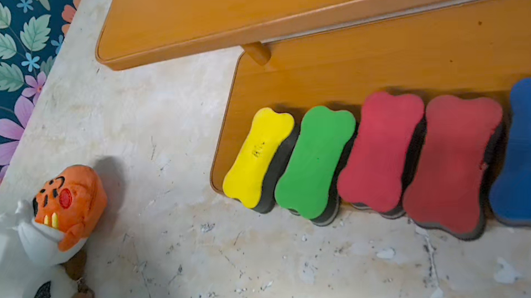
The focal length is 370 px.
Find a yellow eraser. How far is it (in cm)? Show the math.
Location: (271, 125)
Opposite edges: (244, 204), (272, 110)
Apparent size = sqrt((272 - 244)**2 + (204 - 110)**2) = 98 px
Real size ~ 7.0 cm
Distance = focal length * real size / apparent size = 370 * 7.0 / 98 = 26.4 cm
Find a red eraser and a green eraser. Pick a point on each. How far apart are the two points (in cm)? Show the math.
Red eraser: pixel (370, 178), depth ~ 21.9 cm
Green eraser: pixel (307, 194), depth ~ 23.9 cm
Gap across the image ~ 3.5 cm
Depth gap = 23.9 - 21.9 = 2.0 cm
Straight-line distance = sqrt(gap across the image**2 + depth gap**2) = sqrt(3.5**2 + 2.0**2) = 4.0 cm
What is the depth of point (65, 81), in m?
0.61
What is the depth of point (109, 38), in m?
0.23
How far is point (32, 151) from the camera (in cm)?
57.8
